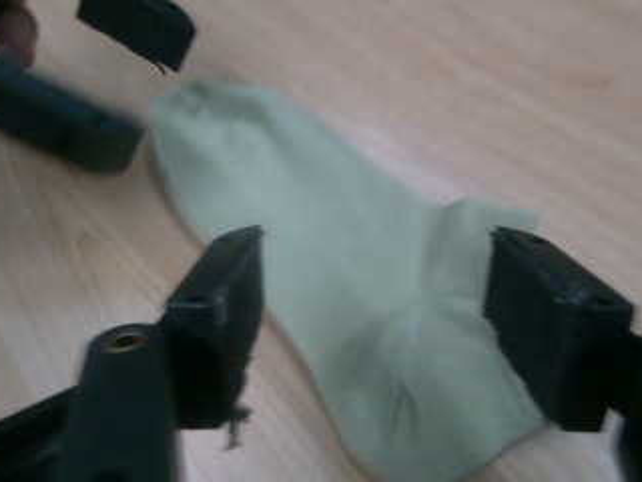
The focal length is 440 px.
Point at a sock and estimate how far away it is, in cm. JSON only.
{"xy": [350, 282], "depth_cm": 17.0}
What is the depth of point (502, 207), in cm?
17.2
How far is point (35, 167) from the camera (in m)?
0.218
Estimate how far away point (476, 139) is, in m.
0.196
